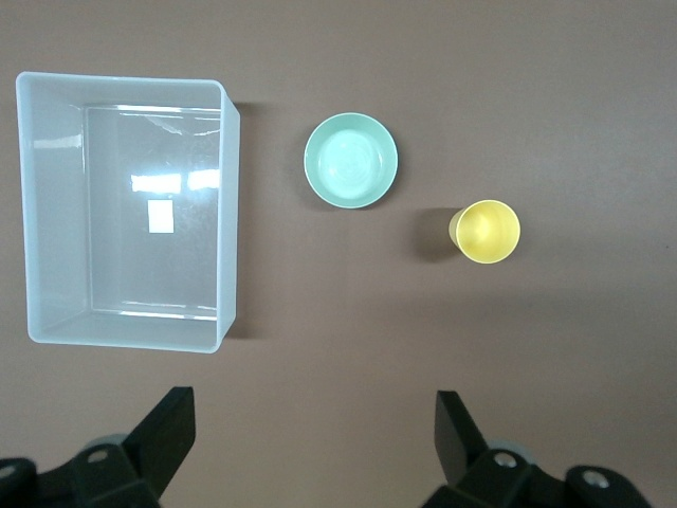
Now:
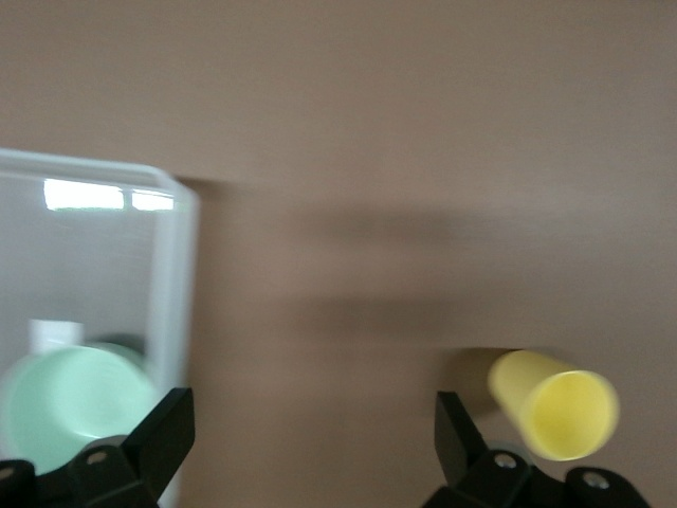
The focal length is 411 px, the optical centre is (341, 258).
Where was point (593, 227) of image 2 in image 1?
[515, 117]
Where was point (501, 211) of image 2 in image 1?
[444, 110]
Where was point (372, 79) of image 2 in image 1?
[347, 28]
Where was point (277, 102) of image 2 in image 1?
[286, 50]
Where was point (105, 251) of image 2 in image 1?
[185, 155]
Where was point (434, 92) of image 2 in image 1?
[390, 32]
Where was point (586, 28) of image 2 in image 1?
out of view
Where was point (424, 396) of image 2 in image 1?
[399, 245]
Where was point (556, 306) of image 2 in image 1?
[492, 176]
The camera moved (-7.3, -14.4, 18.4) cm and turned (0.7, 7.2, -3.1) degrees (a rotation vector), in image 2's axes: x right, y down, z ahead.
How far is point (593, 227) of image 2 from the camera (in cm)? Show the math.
Match in image 1: (515, 117)
Lens distortion: small
With the camera's turn undone = (515, 117) rotated by (-0.7, -7.2, 3.1) degrees = (463, 136)
Disparity in x = 463 - 593 = -130 px
Pixels from centre = 463 - 341 = 122 px
Depth = (focal length · move right - pixels from centre · move ahead) / disparity = (411 · (-7.3) - 122 · 18.4) / (-130) = (-3000.3 - 2244.8) / (-130) = -5245.1 / (-130) = 40.3 cm
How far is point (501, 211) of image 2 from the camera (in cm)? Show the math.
Match in image 1: (444, 110)
Lens distortion: small
With the camera's turn undone = (444, 110) rotated by (-0.7, -7.2, 3.1) degrees = (398, 123)
Disparity in x = 398 - 501 = -103 px
Pixels from centre = 398 - 341 = 57 px
Depth = (focal length · move right - pixels from centre · move ahead) / disparity = (411 · (-7.3) - 57 · 18.4) / (-103) = (-3000.3 - 1048.8) / (-103) = -4049.1 / (-103) = 39.3 cm
